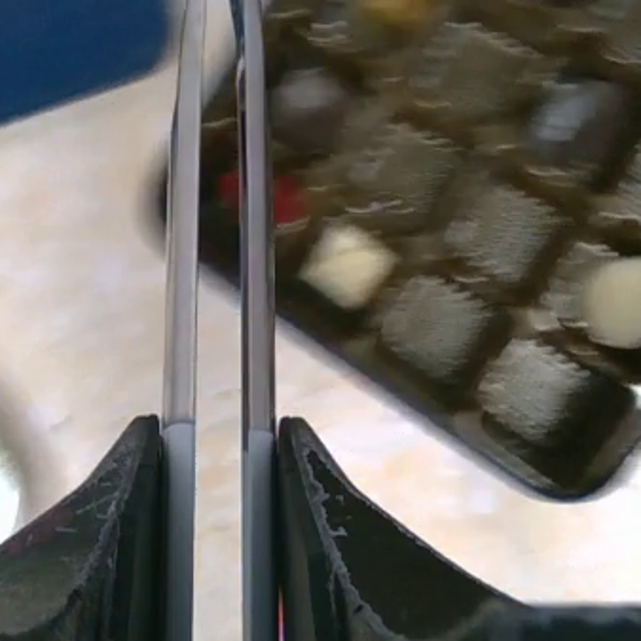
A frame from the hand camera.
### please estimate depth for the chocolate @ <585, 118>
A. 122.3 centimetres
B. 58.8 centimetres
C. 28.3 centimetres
C. 28.3 centimetres

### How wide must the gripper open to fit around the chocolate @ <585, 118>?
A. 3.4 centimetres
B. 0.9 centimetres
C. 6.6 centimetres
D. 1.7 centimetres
A. 3.4 centimetres

